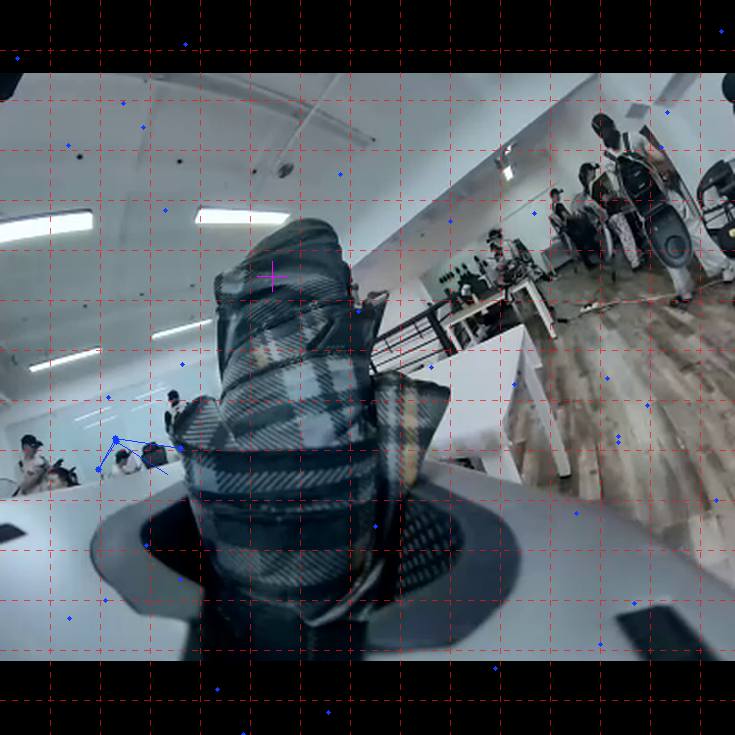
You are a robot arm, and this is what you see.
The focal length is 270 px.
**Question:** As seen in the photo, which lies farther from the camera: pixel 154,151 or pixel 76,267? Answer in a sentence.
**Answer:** Pixel 76,267 is deeper.

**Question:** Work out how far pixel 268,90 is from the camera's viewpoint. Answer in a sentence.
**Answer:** It's 174 centimetres away.

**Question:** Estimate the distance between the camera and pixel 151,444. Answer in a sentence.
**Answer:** It's about 437 centimetres away.

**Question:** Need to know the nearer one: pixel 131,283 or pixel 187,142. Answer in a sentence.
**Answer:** It's pixel 187,142.

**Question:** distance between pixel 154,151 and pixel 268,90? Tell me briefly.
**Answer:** Best guess: 143 centimetres.

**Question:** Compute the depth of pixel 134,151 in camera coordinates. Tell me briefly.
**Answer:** Around 160 centimetres.

